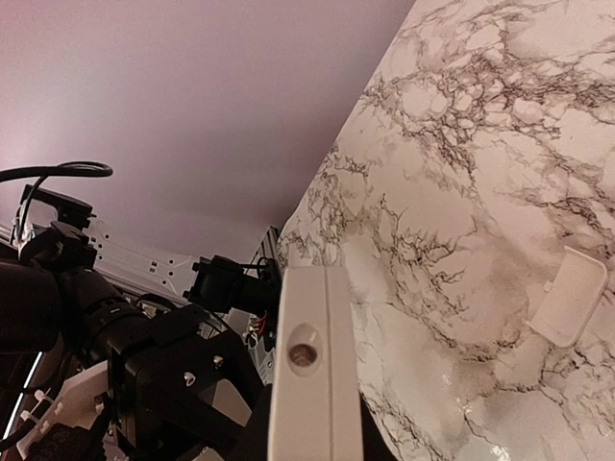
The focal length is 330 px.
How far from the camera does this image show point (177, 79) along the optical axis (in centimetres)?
56.6

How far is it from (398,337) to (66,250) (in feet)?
0.950

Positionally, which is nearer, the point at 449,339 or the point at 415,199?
the point at 449,339

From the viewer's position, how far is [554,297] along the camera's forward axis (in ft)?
0.539

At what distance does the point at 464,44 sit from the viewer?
1.101 feet

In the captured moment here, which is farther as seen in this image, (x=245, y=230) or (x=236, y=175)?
(x=245, y=230)

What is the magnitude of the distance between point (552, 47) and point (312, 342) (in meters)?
0.332

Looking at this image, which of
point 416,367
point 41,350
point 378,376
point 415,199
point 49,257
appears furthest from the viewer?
point 415,199

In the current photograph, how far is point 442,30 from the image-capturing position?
391mm

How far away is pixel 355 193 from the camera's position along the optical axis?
460 mm

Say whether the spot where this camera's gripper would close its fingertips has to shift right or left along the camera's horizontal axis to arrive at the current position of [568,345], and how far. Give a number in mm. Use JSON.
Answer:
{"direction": "right", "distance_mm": 157}

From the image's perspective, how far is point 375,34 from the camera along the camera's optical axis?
1.924ft

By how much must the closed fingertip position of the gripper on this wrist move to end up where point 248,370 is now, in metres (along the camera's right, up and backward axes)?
(-0.029, -0.024, -0.069)

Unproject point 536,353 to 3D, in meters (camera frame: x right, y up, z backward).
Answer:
(0.149, -0.079, -0.161)

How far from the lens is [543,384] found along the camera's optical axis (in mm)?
148

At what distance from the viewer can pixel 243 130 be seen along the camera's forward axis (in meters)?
0.635

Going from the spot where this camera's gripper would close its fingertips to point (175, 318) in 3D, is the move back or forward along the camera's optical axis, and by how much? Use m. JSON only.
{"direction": "forward", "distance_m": 0.076}

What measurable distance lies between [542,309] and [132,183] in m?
0.712

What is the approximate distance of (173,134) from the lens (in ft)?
2.013

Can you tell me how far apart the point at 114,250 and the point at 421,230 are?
0.420 m

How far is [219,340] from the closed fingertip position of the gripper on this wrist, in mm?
86

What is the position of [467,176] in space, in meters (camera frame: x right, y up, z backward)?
(0.154, 0.048, -0.276)

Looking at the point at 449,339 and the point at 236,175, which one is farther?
the point at 236,175

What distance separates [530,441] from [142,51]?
0.755m

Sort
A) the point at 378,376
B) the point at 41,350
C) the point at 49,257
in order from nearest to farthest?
the point at 41,350
the point at 49,257
the point at 378,376

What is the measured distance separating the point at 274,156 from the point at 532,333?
580mm

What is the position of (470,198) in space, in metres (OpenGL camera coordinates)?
(0.150, 0.026, -0.265)
